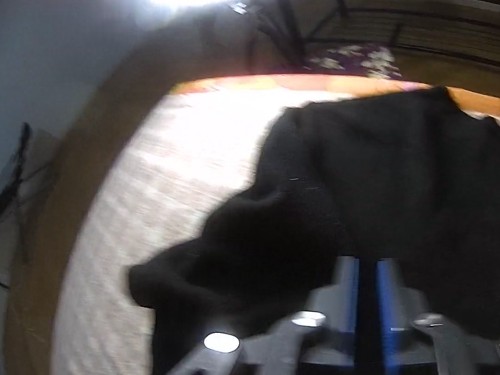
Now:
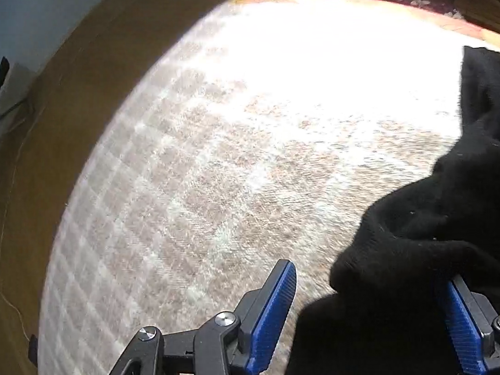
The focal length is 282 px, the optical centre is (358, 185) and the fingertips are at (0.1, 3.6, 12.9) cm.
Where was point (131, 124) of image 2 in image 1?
[107, 198]
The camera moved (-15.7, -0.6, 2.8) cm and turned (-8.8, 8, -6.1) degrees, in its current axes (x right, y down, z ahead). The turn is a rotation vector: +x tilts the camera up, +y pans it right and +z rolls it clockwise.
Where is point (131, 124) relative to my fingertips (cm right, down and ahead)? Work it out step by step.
In image 1: (107, 198)
Lens distortion: too large to triangulate
Depth by eye ≈ 18.0 cm
Right of the camera ≈ -19.7 cm
Down from the camera ≈ -5.3 cm
Offset = (right, down, depth) - fingertips = (-19.7, -5.3, 18.0) - (0.1, 3.6, 12.9) = (-19.8, -8.9, 5.1) cm
Would closing now pinch that exact spot? no
